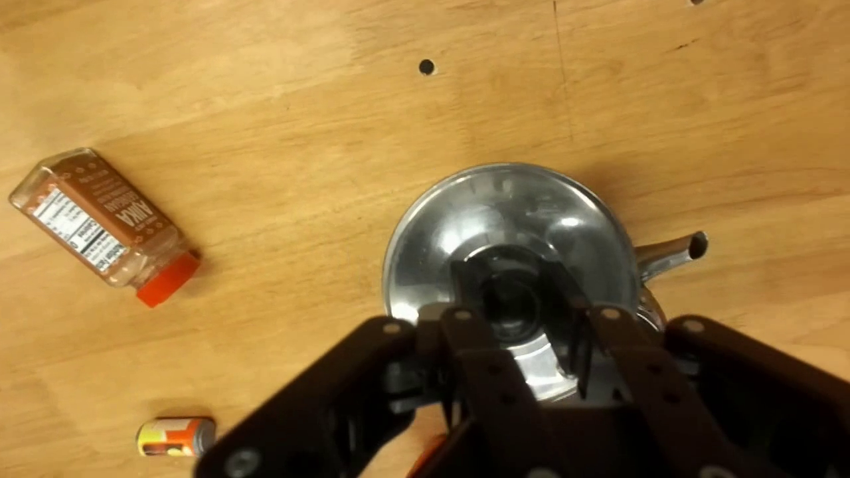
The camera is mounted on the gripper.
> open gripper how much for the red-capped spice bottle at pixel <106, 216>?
5.6 centimeters
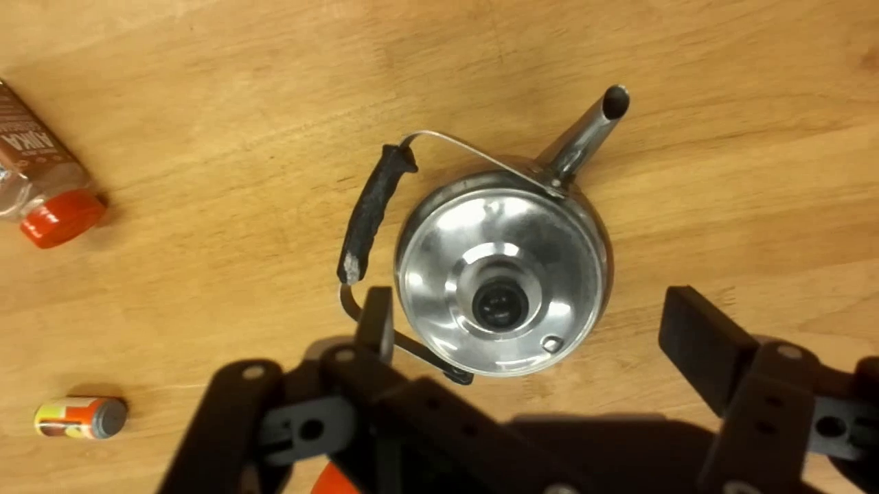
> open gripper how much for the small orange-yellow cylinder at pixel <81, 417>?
3.1 centimeters
